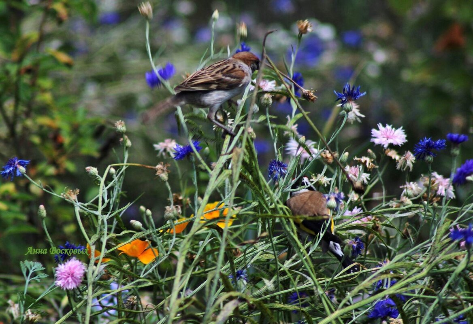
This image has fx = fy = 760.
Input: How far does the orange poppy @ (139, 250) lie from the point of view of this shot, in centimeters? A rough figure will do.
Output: Approx. 80 centimeters.
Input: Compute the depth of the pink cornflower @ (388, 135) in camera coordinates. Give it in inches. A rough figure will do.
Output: Approx. 33 inches.
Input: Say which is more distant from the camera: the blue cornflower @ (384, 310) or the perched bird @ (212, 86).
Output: The perched bird.
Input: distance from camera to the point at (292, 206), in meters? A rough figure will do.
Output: Approx. 0.80 meters.
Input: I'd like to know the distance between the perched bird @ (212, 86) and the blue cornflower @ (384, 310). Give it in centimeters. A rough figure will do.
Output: Approx. 31 centimeters.
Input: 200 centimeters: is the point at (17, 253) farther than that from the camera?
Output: No.
